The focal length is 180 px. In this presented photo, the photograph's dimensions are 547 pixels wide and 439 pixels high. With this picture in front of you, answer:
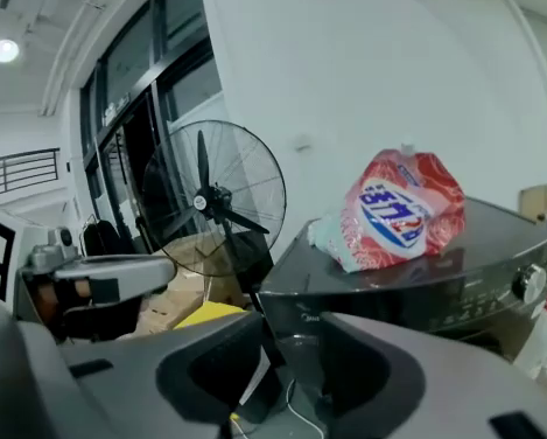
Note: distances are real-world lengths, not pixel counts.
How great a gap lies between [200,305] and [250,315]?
4.053 ft

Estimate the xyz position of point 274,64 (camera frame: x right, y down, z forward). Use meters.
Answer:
(-0.005, -0.917, 0.861)

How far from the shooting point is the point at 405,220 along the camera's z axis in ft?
0.738

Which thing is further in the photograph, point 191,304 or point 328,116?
point 191,304

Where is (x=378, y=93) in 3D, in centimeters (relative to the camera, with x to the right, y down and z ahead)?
(53.3, -65.9, 72.0)

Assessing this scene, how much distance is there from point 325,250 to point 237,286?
55.96 inches

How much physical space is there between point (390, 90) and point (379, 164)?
2.749 ft

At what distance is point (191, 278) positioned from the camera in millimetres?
1233

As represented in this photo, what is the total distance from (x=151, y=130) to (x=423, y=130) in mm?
2399

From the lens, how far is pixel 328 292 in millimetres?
249

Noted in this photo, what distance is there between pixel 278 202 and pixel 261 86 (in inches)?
28.63

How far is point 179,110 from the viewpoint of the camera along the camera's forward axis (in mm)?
1625

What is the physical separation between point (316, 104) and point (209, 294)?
1.365 meters

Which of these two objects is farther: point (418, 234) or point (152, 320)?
point (152, 320)

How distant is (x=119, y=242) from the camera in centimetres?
225.0

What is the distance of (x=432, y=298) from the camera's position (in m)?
0.177

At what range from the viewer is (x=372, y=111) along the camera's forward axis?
29.76 inches

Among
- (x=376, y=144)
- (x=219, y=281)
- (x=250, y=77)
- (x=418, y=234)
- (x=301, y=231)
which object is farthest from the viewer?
(x=219, y=281)

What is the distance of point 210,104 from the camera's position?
141.3 cm

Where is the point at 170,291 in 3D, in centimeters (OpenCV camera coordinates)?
(-86.9, 59.4, 131.5)

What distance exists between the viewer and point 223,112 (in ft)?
4.542

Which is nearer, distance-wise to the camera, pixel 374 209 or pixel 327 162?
pixel 374 209

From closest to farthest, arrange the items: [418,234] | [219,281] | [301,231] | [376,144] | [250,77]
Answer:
1. [418,234]
2. [301,231]
3. [376,144]
4. [250,77]
5. [219,281]
